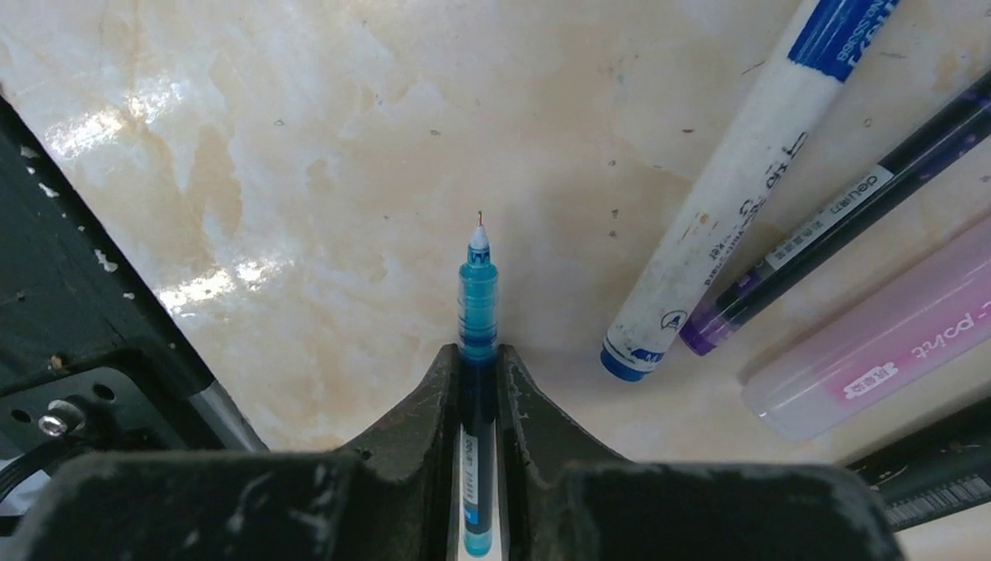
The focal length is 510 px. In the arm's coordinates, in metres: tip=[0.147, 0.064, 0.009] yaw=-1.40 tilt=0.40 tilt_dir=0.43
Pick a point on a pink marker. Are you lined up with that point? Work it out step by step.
Pink marker: at (920, 321)
Where the gripper would land: (482, 353)
Offset right in the picture ~ 0.104 m
Offset up in the picture ~ 0.027 m
Picture right, in the arm's axes = (cos(yaw), sin(yaw)) = (cos(-1.40), sin(-1.40)) = (0.170, -0.985)
Picture up, in the arm's axes = (-sin(yaw), cos(yaw)) = (0.985, 0.170)
Move = offset right * picture right + offset up * picture up = 0.104 * (0.170, -0.985) + 0.027 * (0.985, 0.170) = (0.044, -0.098) m
Target = tip + move = (0.147, 0.064) + (0.044, -0.098) = (0.191, -0.034) m
Distance to move = sqrt(0.044**2 + (-0.098)**2) = 0.107 m
Lined up (within 0.02 m)? 0.107 >= 0.02, so no
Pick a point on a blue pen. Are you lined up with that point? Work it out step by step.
Blue pen: at (479, 274)
Where the gripper would land: (482, 353)
Offset right in the picture ~ 0.002 m
Offset up in the picture ~ 0.034 m
Picture right, in the arm's axes = (cos(yaw), sin(yaw)) = (cos(-1.40), sin(-1.40)) = (0.170, -0.985)
Picture up, in the arm's axes = (-sin(yaw), cos(yaw)) = (0.985, 0.170)
Move = offset right * picture right + offset up * picture up = 0.002 * (0.170, -0.985) + 0.034 * (0.985, 0.170) = (0.034, 0.004) m
Target = tip + move = (0.147, 0.064) + (0.034, 0.004) = (0.181, 0.068) m
Distance to move = sqrt(0.034**2 + 0.004**2) = 0.034 m
Lined up (within 0.02 m)? 0.034 >= 0.02, so no
